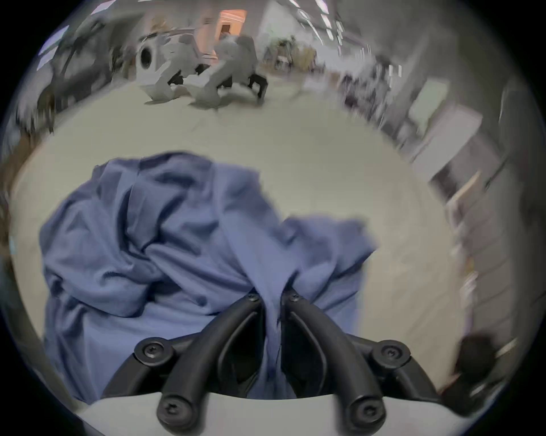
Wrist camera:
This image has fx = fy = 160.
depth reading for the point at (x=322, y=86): 371.1 centimeters
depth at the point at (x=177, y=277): 10.6 centimeters
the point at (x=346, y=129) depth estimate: 42.5 centimeters
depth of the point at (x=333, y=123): 41.3 centimeters
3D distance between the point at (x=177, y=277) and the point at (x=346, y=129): 54.9 centimeters
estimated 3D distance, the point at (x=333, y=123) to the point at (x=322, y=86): 519.4 centimeters
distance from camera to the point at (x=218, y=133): 22.3 centimeters
